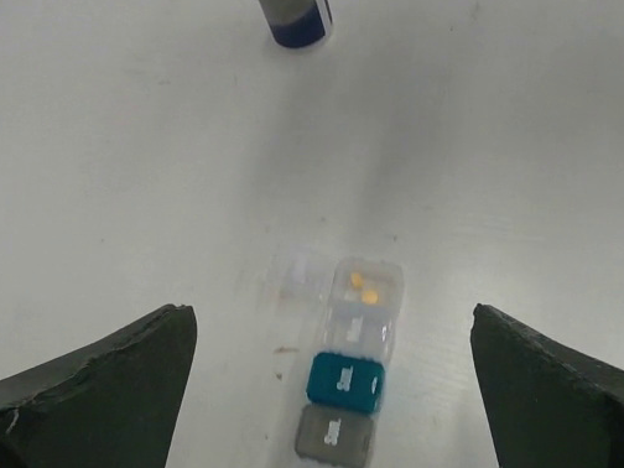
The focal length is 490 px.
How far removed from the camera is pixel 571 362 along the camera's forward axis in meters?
0.094

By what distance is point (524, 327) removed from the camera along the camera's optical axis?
0.118m

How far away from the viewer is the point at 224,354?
1.006ft

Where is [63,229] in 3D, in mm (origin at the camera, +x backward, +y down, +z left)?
(-386, -3, 194)

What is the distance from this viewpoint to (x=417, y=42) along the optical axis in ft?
1.227

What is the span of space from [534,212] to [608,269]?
53mm

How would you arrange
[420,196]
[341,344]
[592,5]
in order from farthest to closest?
1. [592,5]
2. [420,196]
3. [341,344]

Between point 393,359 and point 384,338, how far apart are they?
19 millimetres

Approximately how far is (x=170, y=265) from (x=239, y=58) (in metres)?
0.187

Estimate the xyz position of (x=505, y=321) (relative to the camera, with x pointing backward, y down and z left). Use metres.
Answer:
(-0.123, 0.023, -0.050)

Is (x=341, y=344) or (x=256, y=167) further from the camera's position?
(x=256, y=167)

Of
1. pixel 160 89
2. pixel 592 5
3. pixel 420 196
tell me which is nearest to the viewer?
pixel 420 196

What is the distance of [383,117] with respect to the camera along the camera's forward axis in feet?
1.159

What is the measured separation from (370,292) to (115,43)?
0.349 meters

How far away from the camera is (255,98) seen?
0.392 meters

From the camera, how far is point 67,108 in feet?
1.461

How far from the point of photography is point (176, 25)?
455 millimetres

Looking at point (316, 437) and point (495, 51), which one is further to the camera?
point (495, 51)

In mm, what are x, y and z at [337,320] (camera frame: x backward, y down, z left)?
(-286, 51, -15)

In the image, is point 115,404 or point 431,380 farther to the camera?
point 431,380

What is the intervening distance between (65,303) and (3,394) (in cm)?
30.6

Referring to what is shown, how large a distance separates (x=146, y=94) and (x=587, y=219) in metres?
0.355

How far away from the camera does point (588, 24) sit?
34.2cm
